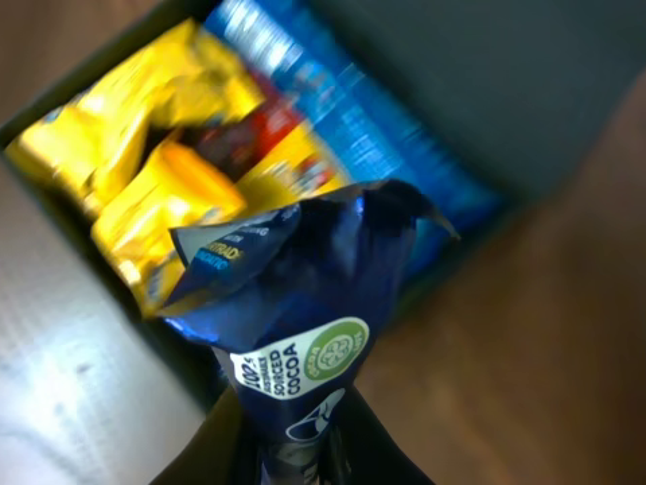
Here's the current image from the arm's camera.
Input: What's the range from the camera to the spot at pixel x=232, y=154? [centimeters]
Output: 23.9
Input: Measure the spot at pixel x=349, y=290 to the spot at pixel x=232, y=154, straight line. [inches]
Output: 7.7
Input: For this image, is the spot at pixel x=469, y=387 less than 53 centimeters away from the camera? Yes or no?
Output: Yes.
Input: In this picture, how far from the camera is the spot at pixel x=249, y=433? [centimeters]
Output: 7.3
